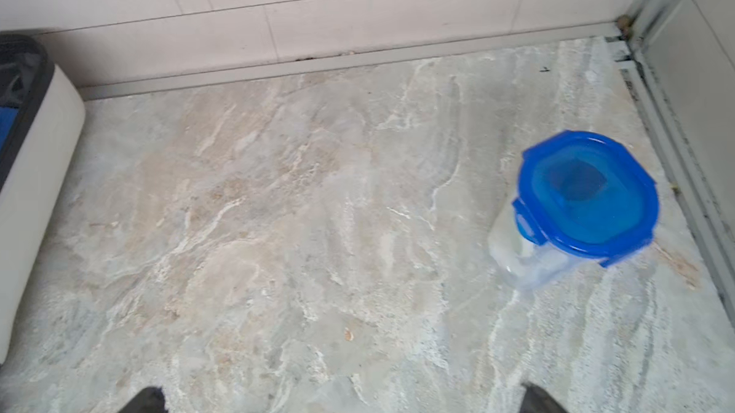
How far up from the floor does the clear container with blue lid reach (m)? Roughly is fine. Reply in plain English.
It's 0.15 m tall.
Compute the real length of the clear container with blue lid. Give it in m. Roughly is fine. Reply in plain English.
Around 0.14 m, longest side.
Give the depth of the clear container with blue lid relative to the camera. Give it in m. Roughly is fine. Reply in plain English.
0.29 m, roughly.
